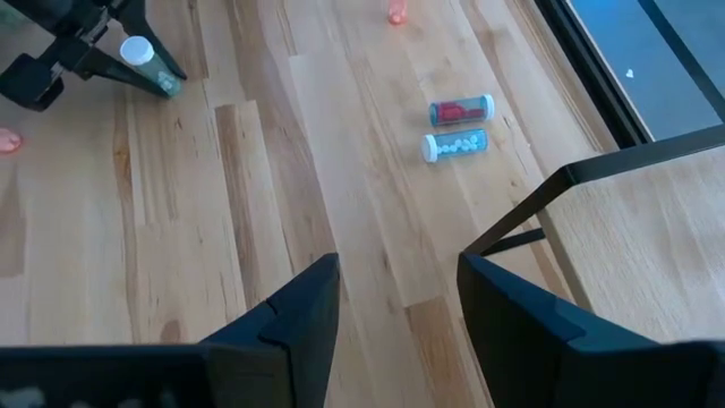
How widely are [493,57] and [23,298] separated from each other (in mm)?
522

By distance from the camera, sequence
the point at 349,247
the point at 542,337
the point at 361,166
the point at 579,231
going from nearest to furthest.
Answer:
the point at 542,337, the point at 579,231, the point at 349,247, the point at 361,166

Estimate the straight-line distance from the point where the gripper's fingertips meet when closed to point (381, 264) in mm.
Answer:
233

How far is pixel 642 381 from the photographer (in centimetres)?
4.3

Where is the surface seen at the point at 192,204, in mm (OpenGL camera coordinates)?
(-170, 0, -348)

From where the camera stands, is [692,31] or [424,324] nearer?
[424,324]

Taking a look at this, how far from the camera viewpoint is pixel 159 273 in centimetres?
32.4

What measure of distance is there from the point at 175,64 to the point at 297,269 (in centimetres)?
25.1

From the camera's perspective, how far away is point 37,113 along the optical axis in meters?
0.372

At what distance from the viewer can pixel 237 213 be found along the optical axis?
34.7 cm

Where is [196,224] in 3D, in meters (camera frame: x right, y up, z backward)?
(-0.162, -0.019, -0.341)

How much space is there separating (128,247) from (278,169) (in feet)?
0.498

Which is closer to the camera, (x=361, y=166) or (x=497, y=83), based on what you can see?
(x=361, y=166)

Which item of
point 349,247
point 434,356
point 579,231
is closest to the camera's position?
point 579,231

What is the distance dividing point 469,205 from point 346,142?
141 millimetres

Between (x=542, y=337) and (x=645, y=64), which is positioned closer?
(x=542, y=337)

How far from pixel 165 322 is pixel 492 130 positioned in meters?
0.364

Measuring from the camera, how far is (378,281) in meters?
0.334

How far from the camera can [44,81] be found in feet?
0.962

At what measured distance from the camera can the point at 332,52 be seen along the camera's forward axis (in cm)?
41.9

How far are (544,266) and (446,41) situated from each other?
27.7 cm

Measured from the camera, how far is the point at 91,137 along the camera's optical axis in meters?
0.366

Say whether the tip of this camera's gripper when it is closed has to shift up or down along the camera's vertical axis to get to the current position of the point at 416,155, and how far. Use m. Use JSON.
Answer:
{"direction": "up", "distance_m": 0.069}

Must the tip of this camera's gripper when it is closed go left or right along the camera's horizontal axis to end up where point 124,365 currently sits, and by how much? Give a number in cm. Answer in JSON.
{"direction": "left", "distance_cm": 3.4}

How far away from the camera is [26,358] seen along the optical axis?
3.5 cm

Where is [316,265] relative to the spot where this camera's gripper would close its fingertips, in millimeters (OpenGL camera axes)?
(-25, 2, 12)

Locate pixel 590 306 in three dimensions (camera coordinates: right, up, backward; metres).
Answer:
(0.114, -0.053, -0.188)
